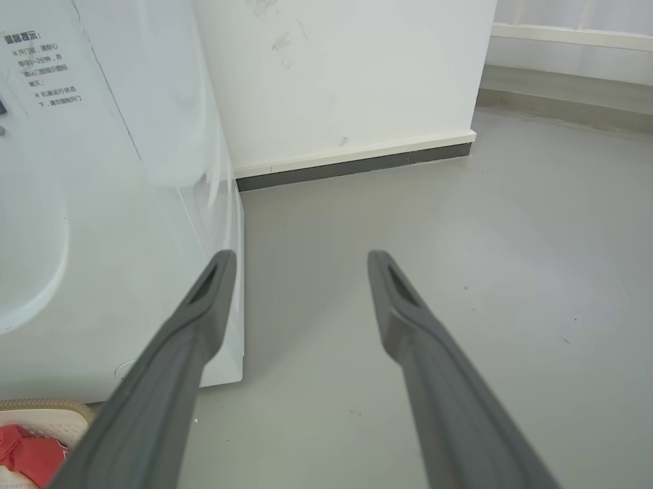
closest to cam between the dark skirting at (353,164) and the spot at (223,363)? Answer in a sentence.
Looking at the dark skirting at (353,164) and the spot at (223,363), the camera sits closer to the spot at (223,363).
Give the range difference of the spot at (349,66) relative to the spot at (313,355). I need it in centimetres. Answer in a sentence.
The difference in camera distance, the spot at (349,66) minus the spot at (313,355), is 21.6 cm.
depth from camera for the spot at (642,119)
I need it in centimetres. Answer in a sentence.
The estimated depth of the spot at (642,119) from the camera is 106.2 cm.
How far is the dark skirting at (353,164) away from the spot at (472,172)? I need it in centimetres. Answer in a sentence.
The distance separating the dark skirting at (353,164) and the spot at (472,172) is roughly 33.4 cm.
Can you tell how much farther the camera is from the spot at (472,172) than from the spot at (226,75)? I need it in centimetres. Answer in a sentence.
Along the optical axis, the spot at (472,172) is offset behind the spot at (226,75) by 20.7 cm.
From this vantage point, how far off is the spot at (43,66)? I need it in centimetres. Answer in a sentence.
Along the camera's viewing axis, the spot at (43,66) is 19.7 cm out.
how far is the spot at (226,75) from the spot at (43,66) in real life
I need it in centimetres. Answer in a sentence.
From the spot at (43,66) to the spot at (226,75) it is 64.4 cm.
